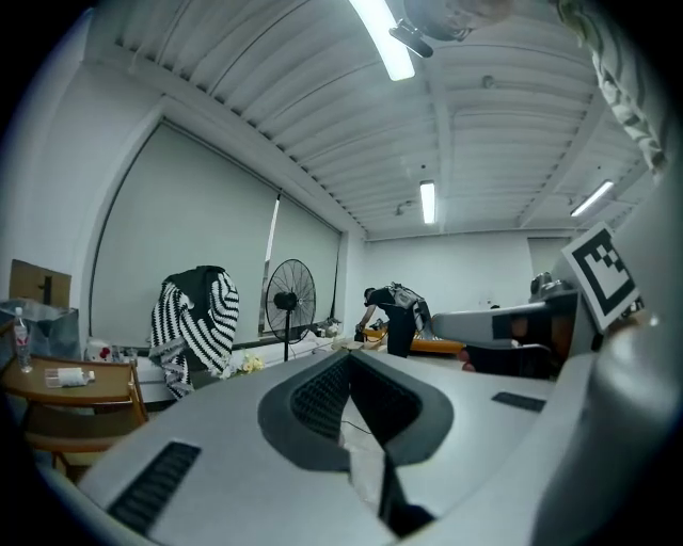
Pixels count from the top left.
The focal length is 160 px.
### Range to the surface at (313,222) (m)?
2.8

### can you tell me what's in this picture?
it's a fisheye view past a gripper's dark jaws into a white room with a black fan, a draped cloth, a wooden chair on the left and a person bending over in the background.

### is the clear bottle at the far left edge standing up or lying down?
it's standing upright.

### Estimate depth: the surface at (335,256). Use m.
3.4

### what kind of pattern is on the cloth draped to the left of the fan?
it has black and white stripes.

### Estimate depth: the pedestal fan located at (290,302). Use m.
1.5

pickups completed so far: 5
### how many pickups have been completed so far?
5 pickups have been completed so far.

